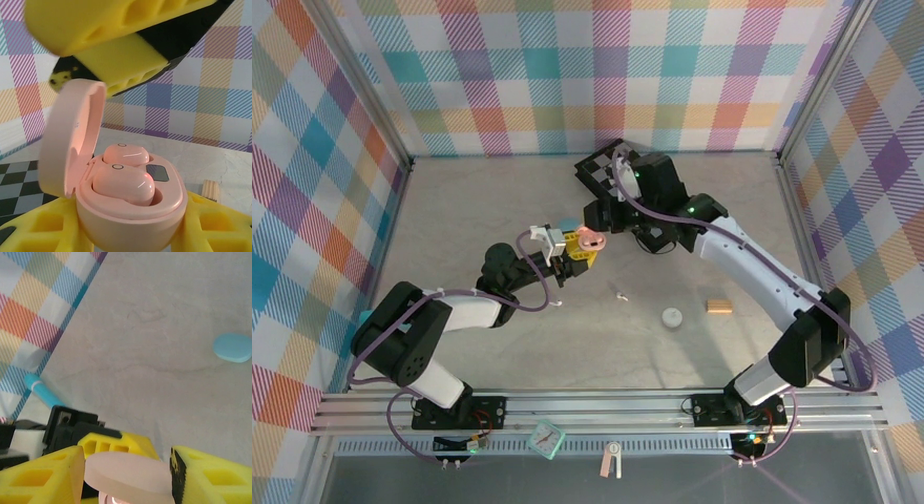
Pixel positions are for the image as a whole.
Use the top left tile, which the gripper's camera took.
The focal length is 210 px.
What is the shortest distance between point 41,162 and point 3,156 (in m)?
0.623

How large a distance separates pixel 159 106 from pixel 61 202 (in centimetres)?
68.2

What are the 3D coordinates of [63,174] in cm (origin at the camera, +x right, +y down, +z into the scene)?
(-1.9, 1.5, 6.1)

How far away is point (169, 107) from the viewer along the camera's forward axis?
721 mm

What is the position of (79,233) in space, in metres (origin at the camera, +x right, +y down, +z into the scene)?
(-0.014, 0.034, 0.064)

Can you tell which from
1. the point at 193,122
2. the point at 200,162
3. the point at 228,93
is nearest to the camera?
the point at 200,162

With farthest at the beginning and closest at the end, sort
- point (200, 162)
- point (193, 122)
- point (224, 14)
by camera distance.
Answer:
point (193, 122)
point (224, 14)
point (200, 162)

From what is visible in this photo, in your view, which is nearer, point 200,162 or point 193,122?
point 200,162

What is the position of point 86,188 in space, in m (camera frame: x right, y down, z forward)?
(-0.013, 0.021, 0.069)

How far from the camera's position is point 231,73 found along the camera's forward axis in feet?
2.003

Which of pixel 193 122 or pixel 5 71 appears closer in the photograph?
pixel 5 71

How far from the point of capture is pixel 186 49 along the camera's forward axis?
0.393 feet

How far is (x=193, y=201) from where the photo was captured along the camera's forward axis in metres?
0.077

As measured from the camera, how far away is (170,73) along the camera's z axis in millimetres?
683

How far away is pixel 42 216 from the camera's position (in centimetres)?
6.8

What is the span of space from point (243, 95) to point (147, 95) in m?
0.309

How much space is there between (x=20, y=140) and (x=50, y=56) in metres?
0.298

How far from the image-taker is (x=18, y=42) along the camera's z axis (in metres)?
0.588

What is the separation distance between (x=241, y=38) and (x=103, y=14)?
65.9 centimetres

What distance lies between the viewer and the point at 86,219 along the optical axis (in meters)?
0.063

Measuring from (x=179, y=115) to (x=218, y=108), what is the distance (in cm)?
12.7

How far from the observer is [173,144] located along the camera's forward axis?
631 millimetres

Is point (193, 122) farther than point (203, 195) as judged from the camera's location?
Yes
